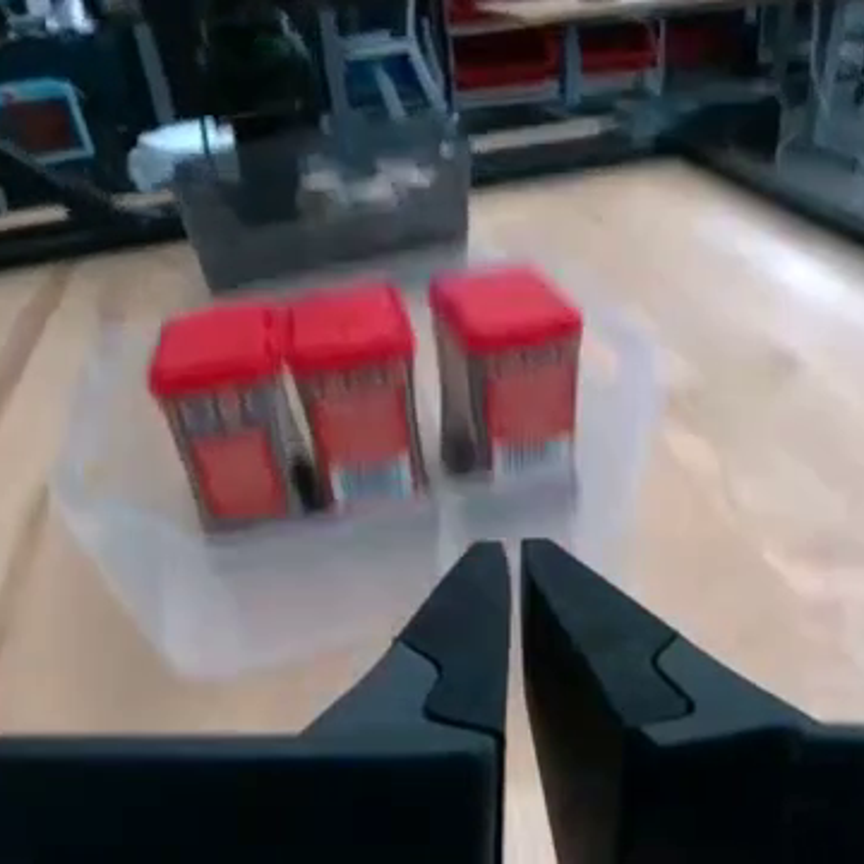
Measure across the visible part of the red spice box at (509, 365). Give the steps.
True size ≈ 8.5 cm
Opposite edges: (502, 267), (518, 473)
Apparent size = √((518 - 502)² + (473 - 267)²) = 207 px
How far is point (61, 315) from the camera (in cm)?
55.7
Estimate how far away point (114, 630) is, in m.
0.291
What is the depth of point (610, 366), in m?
0.420
